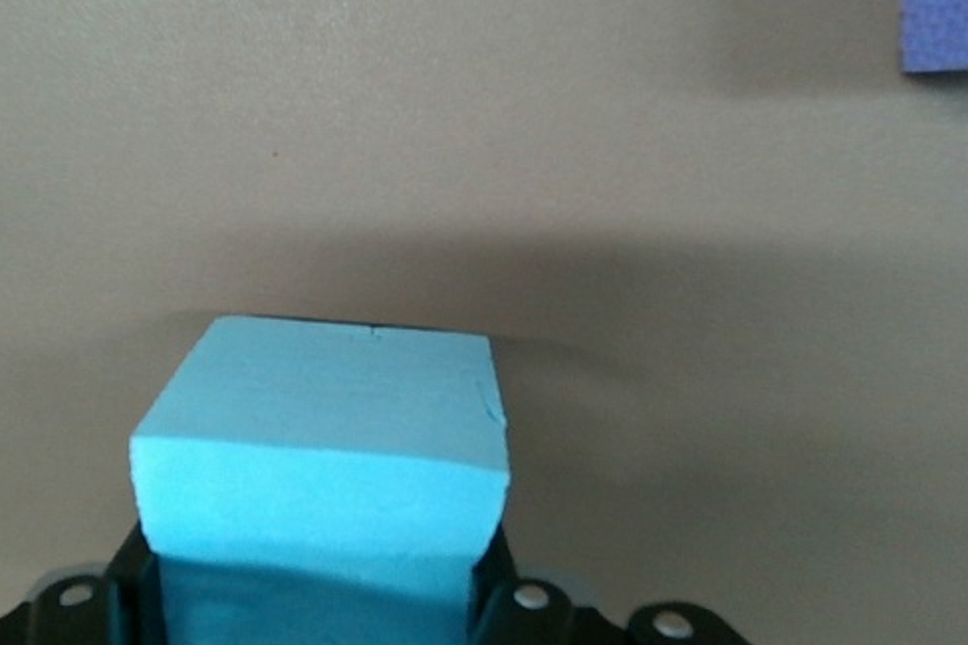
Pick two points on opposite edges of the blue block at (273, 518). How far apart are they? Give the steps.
True size ~ 6.0 cm
Opposite edges: (141, 518), (498, 518)
Size in the image = 498 - 141 = 357 px
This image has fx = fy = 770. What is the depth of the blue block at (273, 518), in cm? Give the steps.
Depth = focal length * true size / size in the image = 770 * 6.0 / 357 = 12.9 cm
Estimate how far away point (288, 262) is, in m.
0.193
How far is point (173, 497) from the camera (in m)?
0.128
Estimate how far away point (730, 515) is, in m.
0.191
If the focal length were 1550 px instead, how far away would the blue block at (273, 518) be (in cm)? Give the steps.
Depth = focal length * true size / size in the image = 1550 * 6.0 / 357 = 26.1 cm
